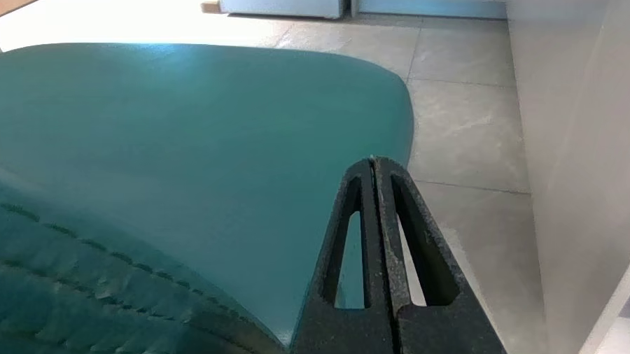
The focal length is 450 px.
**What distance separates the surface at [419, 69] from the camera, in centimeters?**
174.9 cm

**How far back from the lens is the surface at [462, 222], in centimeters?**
111.2 cm

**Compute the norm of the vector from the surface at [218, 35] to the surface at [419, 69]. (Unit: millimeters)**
985 mm

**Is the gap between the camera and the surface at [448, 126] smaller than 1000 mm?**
No

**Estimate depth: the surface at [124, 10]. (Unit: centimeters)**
238.6 cm

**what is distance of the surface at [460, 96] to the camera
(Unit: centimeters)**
155.8 cm

